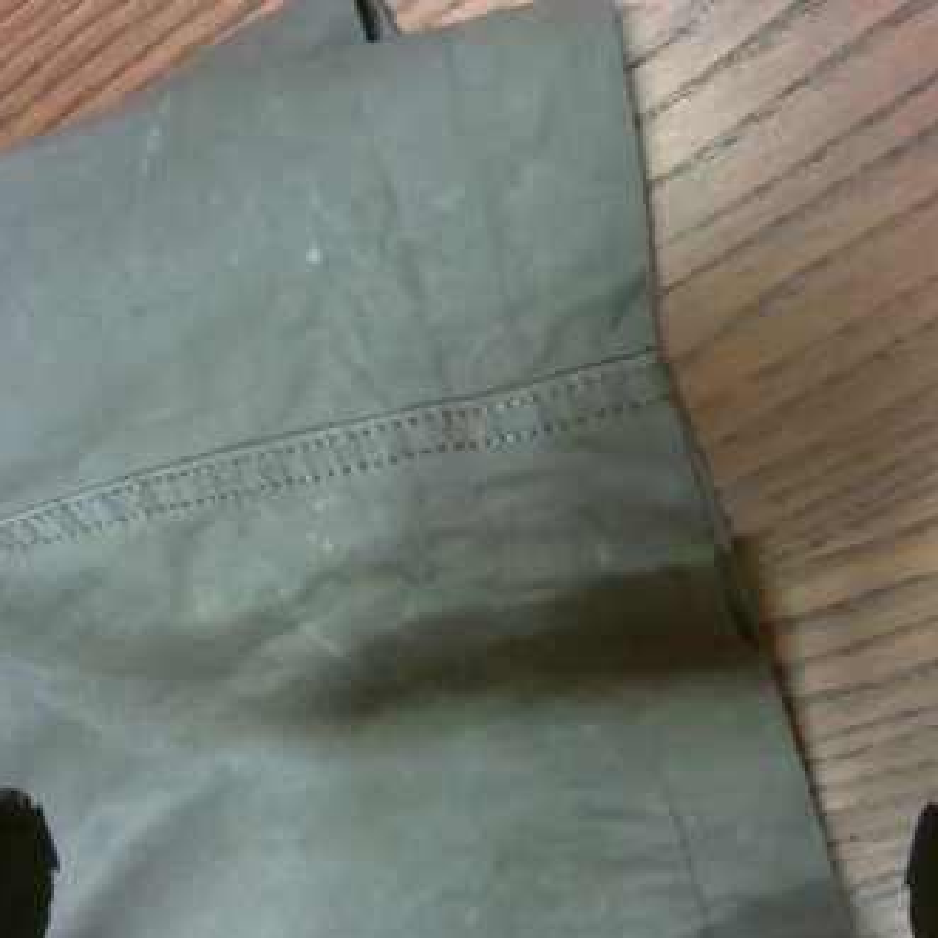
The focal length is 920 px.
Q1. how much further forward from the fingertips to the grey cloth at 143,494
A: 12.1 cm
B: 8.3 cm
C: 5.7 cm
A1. A: 12.1 cm

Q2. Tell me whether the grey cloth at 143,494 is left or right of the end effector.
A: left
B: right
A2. A: left

